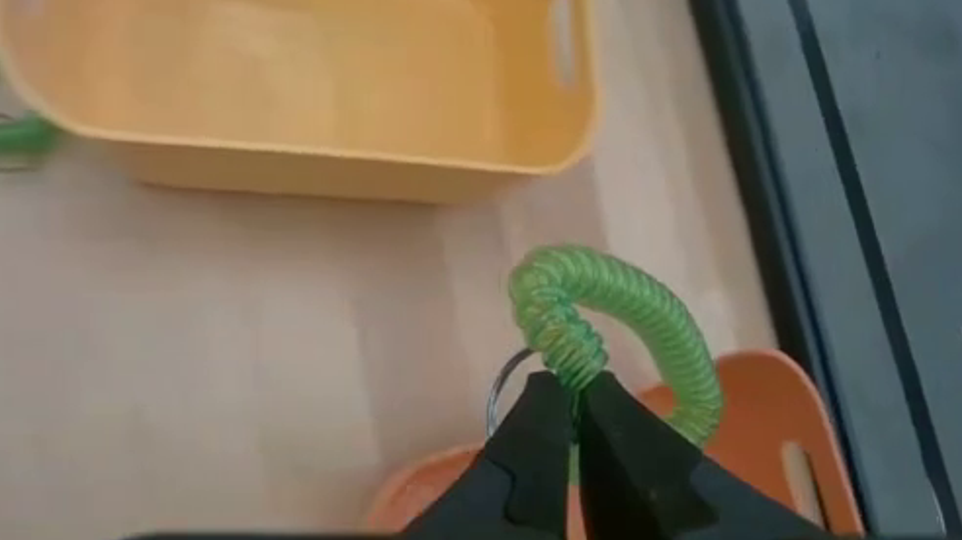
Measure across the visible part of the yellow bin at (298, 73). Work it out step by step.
Real size ≈ 20.1 cm
Opposite edges: (6, 77), (593, 77)
Apparent size = 593 − 6 = 587 px
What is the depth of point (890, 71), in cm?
181.2
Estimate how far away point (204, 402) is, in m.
0.257
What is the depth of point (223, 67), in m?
0.277
